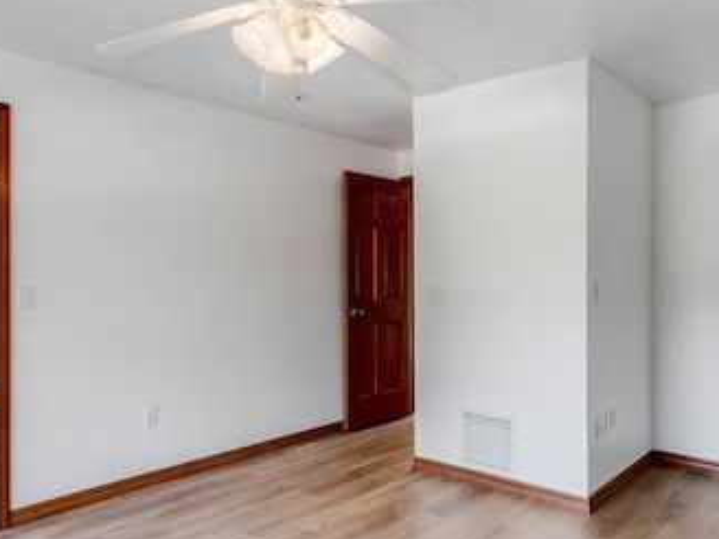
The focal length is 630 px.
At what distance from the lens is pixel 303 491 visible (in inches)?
143

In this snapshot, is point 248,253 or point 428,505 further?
point 248,253

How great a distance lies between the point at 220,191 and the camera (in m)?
4.22

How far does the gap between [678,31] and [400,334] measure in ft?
10.8

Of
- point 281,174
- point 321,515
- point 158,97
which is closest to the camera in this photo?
point 321,515

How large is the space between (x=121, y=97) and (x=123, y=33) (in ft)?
2.64

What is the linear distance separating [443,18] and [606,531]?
257cm

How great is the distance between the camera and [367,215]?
5.28 meters

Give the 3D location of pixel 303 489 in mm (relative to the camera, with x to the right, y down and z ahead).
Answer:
(-332, 1307, 3674)

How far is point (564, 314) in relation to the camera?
3.40m

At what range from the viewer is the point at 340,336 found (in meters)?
5.09

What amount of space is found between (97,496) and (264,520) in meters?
1.01

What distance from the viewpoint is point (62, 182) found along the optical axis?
3.40 m

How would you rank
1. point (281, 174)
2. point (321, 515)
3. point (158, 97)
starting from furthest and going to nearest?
point (281, 174)
point (158, 97)
point (321, 515)

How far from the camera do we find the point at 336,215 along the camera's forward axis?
16.6 ft

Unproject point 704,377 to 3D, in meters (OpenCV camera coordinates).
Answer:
(2.21, 0.70, 4.01)

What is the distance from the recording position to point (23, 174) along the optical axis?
3.24 m

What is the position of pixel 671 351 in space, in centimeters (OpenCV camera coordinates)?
(206, 55, 414)

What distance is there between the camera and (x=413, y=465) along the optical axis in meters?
4.10

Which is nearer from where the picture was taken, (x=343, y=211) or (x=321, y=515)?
(x=321, y=515)

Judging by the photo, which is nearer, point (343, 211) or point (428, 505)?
point (428, 505)

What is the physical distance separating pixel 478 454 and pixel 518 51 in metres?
2.30

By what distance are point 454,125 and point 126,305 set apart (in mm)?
2266
